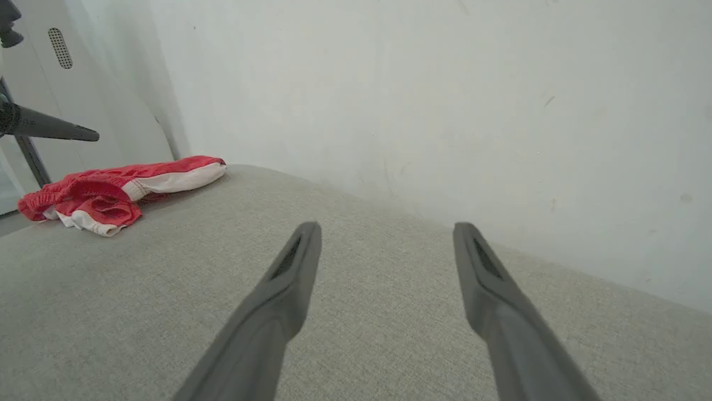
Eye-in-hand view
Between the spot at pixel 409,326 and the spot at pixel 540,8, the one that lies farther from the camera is the spot at pixel 540,8.
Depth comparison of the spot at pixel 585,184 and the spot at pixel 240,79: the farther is the spot at pixel 240,79.
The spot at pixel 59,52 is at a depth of 33.0 inches.
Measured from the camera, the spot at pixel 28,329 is 10.5 inches away.
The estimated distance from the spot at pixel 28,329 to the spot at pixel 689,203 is 23.4 inches.
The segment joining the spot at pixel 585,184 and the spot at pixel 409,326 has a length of 11.7 inches.
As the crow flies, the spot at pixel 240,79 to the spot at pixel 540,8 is 24.7 inches.
